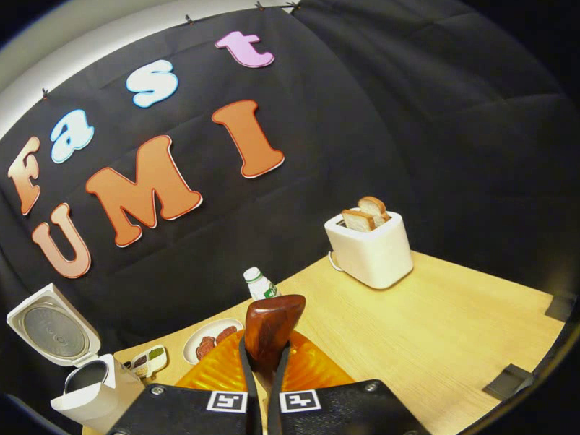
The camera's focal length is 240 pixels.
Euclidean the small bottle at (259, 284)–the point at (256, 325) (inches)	15.2
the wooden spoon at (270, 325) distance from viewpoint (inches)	3.8
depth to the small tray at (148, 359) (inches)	20.0
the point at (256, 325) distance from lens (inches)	3.8
